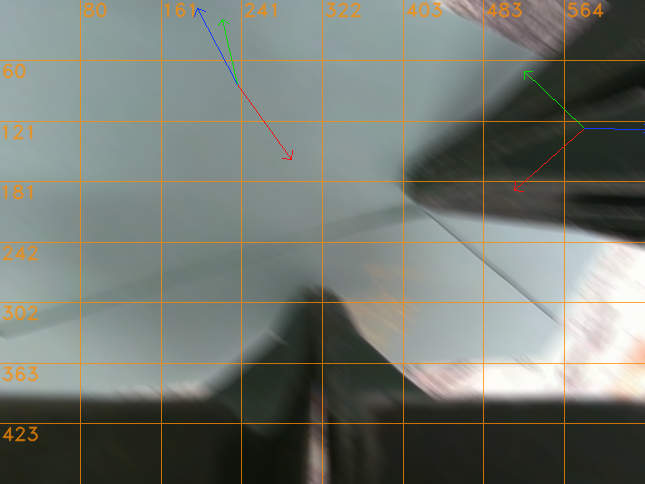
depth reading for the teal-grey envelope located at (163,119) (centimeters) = 10.8
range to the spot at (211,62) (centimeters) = 10.7
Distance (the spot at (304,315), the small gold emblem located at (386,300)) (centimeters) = 5.6
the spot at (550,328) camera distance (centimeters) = 23.2
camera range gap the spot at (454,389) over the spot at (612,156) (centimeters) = 12.4
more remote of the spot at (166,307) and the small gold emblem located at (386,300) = small gold emblem located at (386,300)
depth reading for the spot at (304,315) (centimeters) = 11.9
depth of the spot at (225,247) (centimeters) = 13.0
